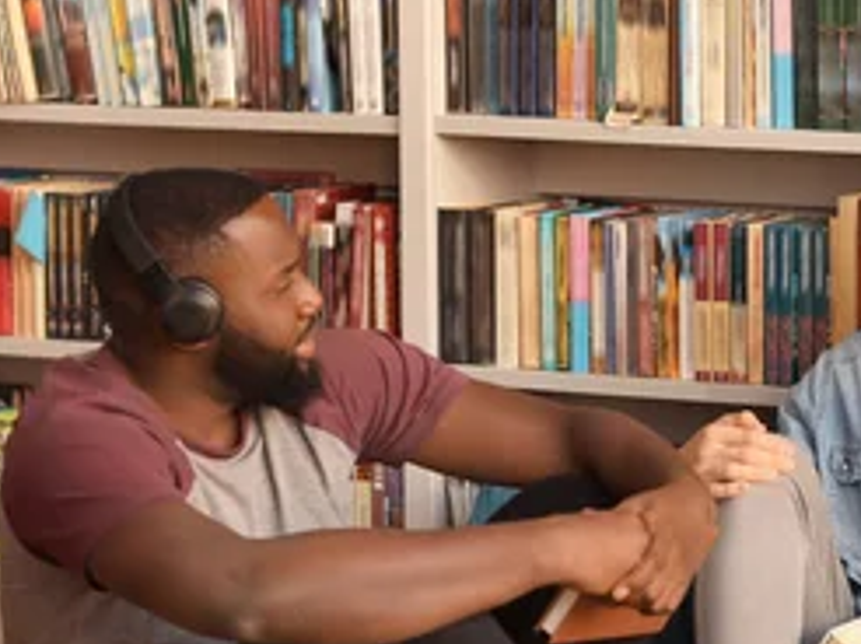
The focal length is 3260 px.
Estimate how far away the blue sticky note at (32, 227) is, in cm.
478.1
